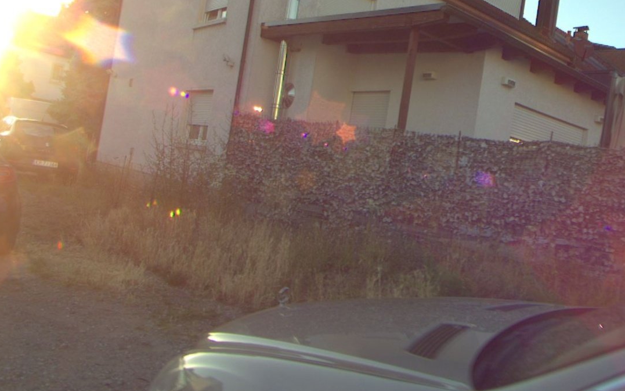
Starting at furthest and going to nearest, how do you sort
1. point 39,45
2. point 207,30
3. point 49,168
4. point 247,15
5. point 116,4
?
1. point 39,45
2. point 116,4
3. point 49,168
4. point 207,30
5. point 247,15

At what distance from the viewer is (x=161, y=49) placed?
14.9 metres

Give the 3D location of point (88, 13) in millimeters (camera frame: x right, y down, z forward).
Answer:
(-7905, -6268, 21386)

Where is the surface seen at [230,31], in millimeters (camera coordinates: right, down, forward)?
(-1669, -3259, 12036)

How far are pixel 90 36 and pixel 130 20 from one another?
15.5ft

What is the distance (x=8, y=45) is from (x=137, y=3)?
73.2 feet

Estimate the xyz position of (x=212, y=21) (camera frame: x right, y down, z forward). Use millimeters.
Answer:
(-2244, -3816, 13333)

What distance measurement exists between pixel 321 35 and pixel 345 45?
535 millimetres

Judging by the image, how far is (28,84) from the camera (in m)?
35.9

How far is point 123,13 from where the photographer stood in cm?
1760

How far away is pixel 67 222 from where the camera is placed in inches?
382

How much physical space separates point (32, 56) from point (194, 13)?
26.3 m

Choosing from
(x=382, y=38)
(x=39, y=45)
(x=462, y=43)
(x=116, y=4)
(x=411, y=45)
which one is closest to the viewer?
(x=411, y=45)

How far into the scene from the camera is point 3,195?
246 inches

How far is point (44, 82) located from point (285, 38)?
98.7ft

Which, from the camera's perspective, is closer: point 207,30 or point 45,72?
point 207,30

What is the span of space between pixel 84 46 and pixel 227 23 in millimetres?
10714

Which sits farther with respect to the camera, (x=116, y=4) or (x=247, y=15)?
(x=116, y=4)

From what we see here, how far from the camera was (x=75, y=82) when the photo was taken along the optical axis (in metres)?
20.7

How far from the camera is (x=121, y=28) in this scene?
57.6 feet

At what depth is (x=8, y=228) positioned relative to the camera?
6.24 metres

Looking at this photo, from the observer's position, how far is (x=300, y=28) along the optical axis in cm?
1009

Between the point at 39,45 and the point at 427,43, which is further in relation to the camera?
the point at 39,45
